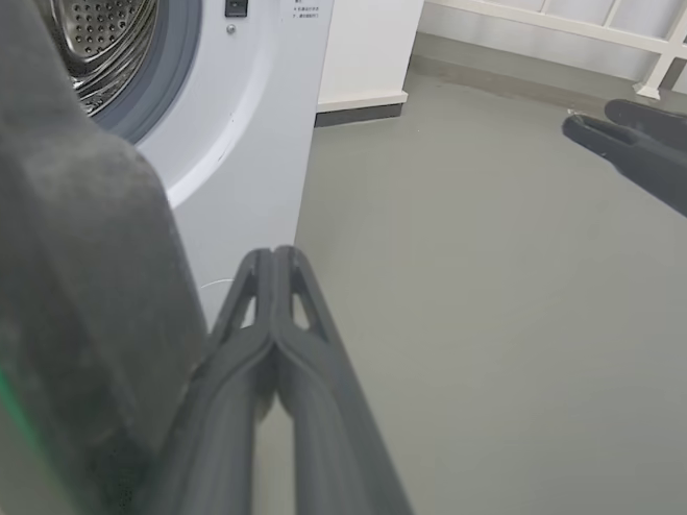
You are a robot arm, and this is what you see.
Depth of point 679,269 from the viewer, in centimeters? 110.4 centimeters.
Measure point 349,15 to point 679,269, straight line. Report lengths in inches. 35.2 inches.
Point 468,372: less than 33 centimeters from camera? No.
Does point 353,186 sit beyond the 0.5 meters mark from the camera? Yes.
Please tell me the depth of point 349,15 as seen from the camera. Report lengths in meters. 1.154 meters.
